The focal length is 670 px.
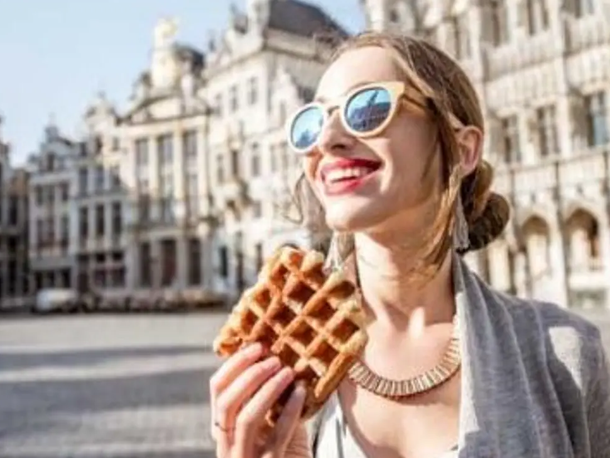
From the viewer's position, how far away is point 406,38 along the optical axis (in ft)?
5.47

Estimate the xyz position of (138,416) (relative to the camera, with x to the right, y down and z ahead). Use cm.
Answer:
(-217, 245, 920)

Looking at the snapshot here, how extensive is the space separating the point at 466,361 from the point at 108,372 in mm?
13306

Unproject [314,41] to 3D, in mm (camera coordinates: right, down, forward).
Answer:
(32, -608, 2163)

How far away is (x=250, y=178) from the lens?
46.1 meters

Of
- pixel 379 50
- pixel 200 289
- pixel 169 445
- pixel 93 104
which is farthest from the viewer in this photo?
pixel 93 104

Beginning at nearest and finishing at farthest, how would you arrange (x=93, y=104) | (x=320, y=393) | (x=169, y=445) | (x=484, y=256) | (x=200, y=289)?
(x=320, y=393) → (x=169, y=445) → (x=484, y=256) → (x=200, y=289) → (x=93, y=104)

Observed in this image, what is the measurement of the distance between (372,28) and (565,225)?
26577mm

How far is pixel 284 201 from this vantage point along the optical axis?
7.19ft

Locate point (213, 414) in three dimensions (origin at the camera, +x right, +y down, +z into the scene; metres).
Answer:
(-0.17, 0.35, 1.29)

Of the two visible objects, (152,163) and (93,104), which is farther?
(93,104)

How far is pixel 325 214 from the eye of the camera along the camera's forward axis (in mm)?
1755

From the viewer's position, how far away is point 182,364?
14527 millimetres

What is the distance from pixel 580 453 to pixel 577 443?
0.07 feet

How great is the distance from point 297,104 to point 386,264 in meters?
42.0

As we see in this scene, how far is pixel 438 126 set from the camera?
1.62 metres

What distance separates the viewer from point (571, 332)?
156cm

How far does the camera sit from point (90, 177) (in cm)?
6129

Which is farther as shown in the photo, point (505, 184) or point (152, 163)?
point (152, 163)

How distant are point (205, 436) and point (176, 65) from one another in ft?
167

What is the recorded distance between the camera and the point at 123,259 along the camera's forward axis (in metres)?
57.9

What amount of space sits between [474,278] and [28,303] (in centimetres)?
6727
